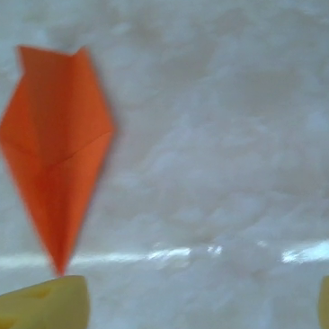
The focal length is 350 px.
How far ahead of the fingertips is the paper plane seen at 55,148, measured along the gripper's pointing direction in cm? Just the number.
21.2
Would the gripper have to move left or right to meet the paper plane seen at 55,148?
left
